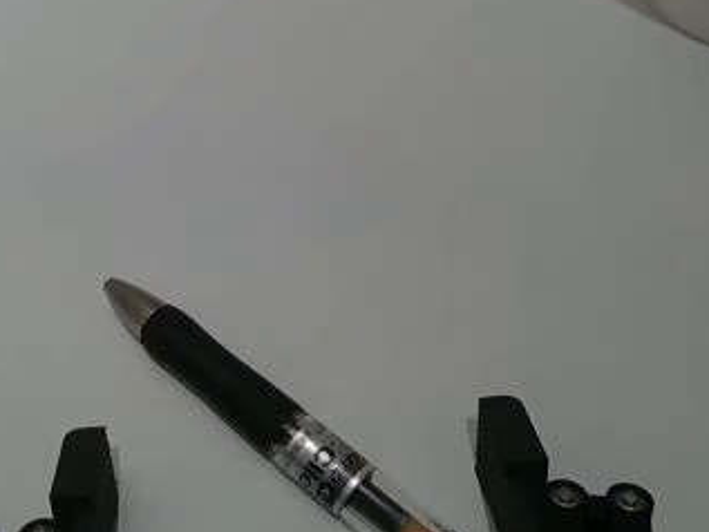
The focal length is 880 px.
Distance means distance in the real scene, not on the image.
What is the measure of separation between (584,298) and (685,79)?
0.239 ft

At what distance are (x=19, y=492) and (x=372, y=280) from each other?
0.083 meters

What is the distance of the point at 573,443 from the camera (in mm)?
179

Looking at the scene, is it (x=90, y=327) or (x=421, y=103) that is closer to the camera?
(x=90, y=327)

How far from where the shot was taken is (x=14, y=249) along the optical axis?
0.193 meters

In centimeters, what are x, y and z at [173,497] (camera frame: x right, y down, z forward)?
(-3.4, 4.3, 16.9)

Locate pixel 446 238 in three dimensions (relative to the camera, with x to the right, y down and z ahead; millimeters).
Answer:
(20, -7, 201)

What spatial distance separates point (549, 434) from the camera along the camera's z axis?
0.179 meters

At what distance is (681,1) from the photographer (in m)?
0.234

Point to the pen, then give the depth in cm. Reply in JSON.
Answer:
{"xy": [224, 381], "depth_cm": 17.0}

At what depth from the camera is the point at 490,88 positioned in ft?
0.736

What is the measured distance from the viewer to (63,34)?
225mm

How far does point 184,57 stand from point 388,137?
58 mm

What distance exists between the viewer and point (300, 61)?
0.225 metres

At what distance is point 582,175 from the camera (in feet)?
0.697

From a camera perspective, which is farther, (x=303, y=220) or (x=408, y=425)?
(x=303, y=220)

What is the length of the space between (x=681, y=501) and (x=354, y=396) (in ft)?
0.204

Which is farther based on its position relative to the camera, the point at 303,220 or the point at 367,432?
the point at 303,220
